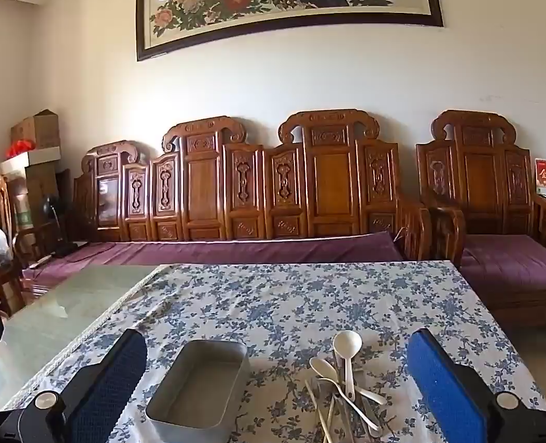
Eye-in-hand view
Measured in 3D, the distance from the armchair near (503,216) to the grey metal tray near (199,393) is 166 centimetres.
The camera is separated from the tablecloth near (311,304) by 75 centimetres.
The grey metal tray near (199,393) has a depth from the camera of 48 centimetres.
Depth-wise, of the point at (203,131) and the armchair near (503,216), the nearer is the armchair near (503,216).
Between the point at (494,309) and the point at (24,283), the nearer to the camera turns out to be the point at (494,309).
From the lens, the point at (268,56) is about 161 centimetres away.
